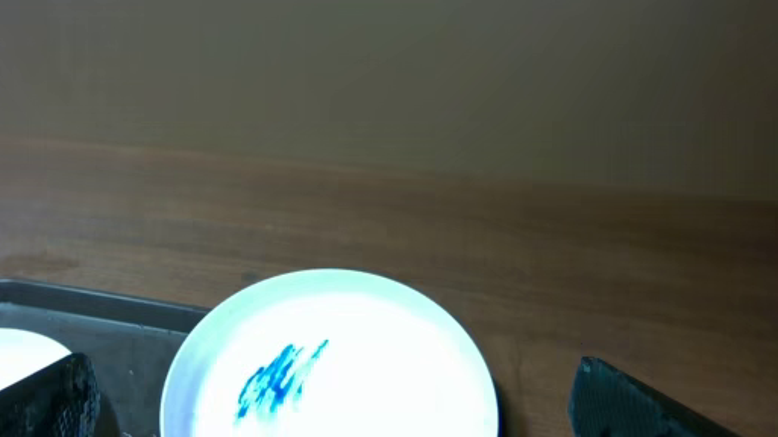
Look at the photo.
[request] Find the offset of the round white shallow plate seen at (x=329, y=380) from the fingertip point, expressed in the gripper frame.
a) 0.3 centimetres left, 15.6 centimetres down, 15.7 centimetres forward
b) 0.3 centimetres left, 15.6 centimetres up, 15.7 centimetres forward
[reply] a
